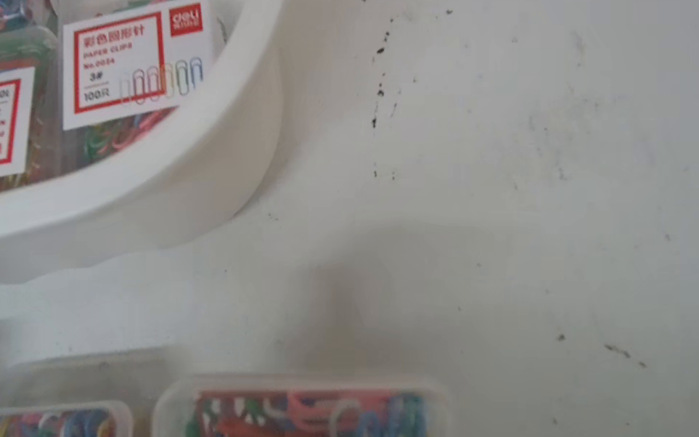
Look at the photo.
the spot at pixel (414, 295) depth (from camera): 14.8 cm.
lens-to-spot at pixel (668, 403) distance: 13.7 cm.
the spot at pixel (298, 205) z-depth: 15.8 cm.
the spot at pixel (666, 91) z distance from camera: 16.8 cm.
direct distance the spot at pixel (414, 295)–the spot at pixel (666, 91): 10.1 cm.
